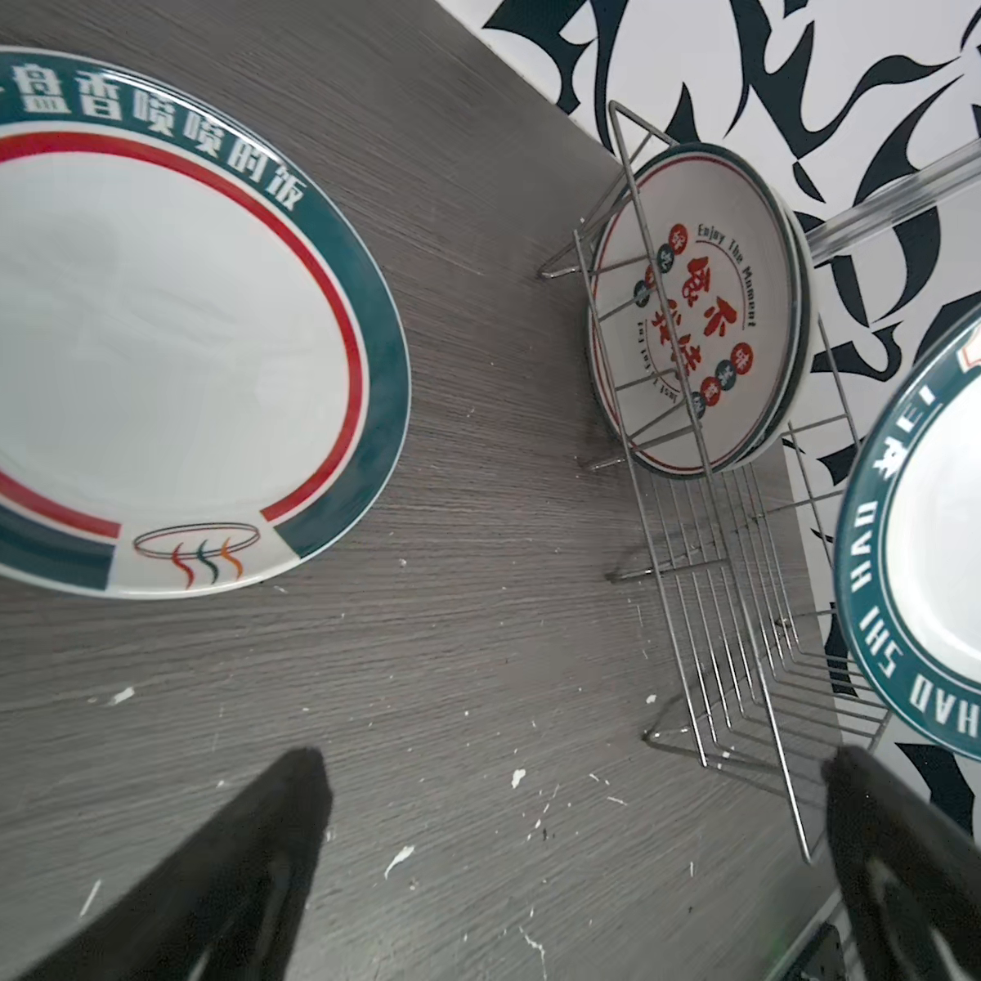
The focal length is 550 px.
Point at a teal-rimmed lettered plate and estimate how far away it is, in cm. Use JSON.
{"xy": [88, 349], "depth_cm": 20.6}
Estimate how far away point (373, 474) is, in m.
0.264
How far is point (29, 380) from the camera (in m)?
0.193
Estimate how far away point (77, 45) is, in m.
0.232
